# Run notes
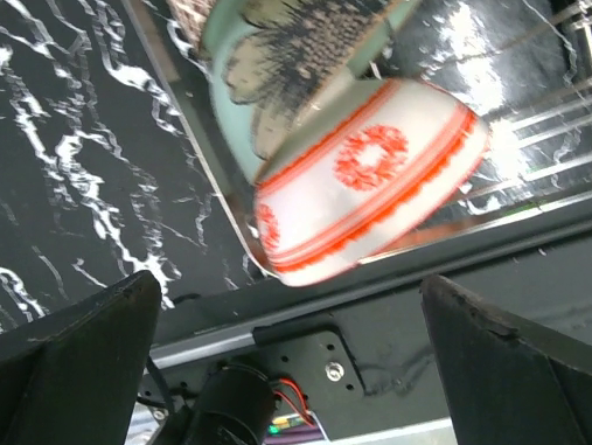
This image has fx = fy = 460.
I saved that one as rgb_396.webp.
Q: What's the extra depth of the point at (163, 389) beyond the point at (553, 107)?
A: 136 mm
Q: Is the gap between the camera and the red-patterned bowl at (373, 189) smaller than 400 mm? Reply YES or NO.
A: YES
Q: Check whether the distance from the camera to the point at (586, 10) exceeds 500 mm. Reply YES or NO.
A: NO
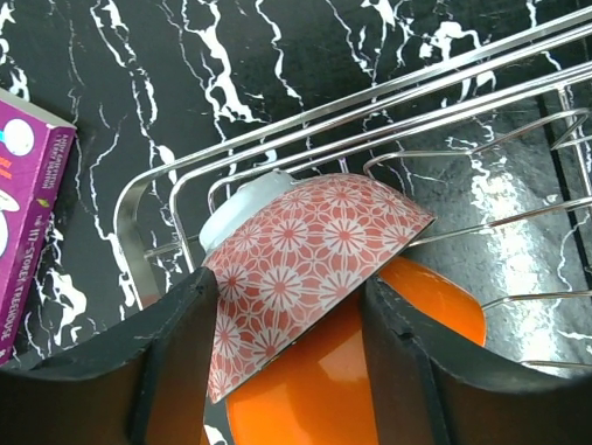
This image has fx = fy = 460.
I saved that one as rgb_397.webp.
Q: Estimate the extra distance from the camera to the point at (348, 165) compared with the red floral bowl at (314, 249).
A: 121 mm
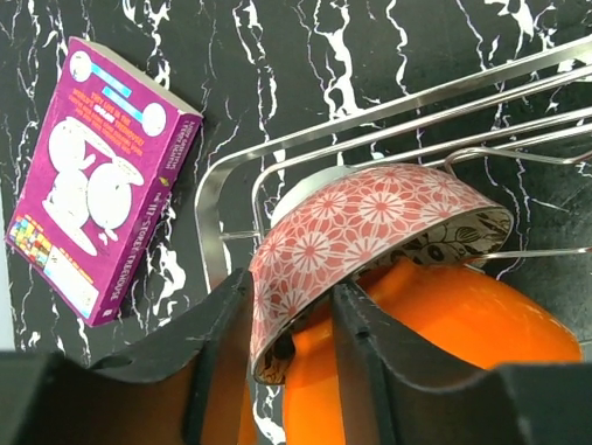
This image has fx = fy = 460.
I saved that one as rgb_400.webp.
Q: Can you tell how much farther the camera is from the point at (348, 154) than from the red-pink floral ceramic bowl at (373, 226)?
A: 134 mm
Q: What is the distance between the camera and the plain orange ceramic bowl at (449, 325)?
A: 159 mm
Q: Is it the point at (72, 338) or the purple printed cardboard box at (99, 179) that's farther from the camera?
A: The point at (72, 338)
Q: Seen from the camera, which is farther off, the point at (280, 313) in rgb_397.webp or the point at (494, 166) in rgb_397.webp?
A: The point at (494, 166) in rgb_397.webp
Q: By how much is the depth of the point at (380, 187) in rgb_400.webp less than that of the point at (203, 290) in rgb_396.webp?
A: 212 mm
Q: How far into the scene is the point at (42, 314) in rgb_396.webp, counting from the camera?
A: 414 mm
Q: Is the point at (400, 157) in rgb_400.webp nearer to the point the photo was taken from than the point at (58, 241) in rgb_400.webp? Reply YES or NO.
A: YES
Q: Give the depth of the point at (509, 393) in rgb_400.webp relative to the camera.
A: 36 mm
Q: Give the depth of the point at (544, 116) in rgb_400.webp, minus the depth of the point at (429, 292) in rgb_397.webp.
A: 64 mm
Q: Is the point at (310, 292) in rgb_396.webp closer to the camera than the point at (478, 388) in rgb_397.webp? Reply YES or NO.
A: NO
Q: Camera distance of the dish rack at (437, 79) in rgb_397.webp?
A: 245 mm
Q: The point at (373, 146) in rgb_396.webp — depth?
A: 158 mm
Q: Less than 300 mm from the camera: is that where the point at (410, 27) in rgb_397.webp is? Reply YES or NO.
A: YES
